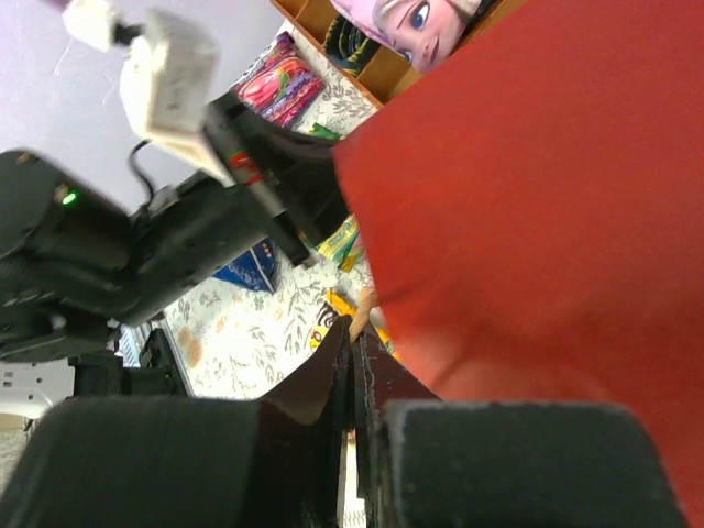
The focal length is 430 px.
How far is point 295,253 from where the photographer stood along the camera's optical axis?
0.893ft

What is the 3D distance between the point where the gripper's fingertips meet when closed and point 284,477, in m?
0.112

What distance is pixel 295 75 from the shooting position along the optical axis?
54.0 centimetres

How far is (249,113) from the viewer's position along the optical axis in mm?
237

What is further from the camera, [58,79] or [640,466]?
[58,79]

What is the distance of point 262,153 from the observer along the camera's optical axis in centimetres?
23.2

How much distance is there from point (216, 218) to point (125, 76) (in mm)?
82

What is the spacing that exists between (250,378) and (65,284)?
331 mm

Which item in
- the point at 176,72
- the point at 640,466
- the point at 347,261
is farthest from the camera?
the point at 347,261

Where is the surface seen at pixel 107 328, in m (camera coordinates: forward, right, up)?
(0.271, -0.158, -0.038)

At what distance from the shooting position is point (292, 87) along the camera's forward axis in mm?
536

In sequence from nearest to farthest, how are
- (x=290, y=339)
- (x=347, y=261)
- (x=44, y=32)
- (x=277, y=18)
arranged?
(x=347, y=261), (x=290, y=339), (x=44, y=32), (x=277, y=18)

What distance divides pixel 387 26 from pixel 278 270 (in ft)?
0.944

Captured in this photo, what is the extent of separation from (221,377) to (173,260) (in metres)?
0.345

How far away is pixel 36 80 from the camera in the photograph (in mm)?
567

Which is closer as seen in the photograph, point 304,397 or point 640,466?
point 640,466

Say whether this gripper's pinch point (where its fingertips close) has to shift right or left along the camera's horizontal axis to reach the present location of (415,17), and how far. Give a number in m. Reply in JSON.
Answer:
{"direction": "right", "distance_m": 0.049}

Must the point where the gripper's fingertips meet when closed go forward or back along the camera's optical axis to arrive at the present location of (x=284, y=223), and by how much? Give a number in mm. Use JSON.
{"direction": "forward", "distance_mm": 111}

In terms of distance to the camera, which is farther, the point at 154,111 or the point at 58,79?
the point at 58,79

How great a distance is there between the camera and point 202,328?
0.601 m

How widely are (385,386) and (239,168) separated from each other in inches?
6.69

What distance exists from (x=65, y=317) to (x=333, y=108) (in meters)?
0.381

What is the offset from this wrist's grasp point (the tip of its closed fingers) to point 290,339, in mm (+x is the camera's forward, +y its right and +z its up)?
(335, -72, -60)

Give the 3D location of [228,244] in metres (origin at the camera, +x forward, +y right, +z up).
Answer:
(0.254, -0.075, 0.014)

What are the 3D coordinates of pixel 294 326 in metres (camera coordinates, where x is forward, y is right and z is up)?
(0.484, -0.069, -0.064)

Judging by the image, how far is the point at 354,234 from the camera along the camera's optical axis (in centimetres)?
42.7

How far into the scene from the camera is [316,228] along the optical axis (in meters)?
0.282
